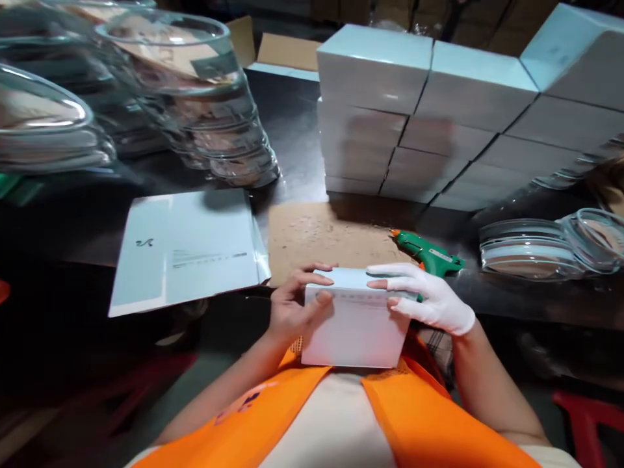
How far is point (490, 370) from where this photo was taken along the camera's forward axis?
21.6 centimetres

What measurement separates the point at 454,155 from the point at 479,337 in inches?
14.48

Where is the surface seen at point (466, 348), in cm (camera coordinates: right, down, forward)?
(19.7, 19.8, 22.6)

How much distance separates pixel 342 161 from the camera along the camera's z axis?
41.1 centimetres

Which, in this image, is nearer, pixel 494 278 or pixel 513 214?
pixel 494 278

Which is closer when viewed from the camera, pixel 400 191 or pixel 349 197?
pixel 400 191

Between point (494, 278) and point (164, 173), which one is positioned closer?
point (494, 278)

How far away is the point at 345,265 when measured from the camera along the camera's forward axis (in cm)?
41.7

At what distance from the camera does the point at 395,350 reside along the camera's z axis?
0.862 ft

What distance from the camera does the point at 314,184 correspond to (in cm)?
56.3

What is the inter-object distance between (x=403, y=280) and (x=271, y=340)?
7.45 inches

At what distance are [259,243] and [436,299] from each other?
0.346 meters

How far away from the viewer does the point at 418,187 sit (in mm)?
427

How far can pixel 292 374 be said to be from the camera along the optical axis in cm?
29.3

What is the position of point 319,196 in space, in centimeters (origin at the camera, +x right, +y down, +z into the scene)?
(2.2, -12.5, 53.3)

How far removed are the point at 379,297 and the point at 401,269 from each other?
0.054 m

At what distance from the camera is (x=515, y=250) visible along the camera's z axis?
316mm

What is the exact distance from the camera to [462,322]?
0.214 m

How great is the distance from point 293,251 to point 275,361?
24.0 centimetres

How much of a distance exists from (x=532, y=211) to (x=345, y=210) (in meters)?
0.639

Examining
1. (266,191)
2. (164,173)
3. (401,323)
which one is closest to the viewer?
(401,323)

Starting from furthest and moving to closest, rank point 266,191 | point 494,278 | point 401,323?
point 266,191 > point 494,278 > point 401,323

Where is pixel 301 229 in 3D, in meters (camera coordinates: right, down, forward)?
(-0.020, -0.013, 0.478)
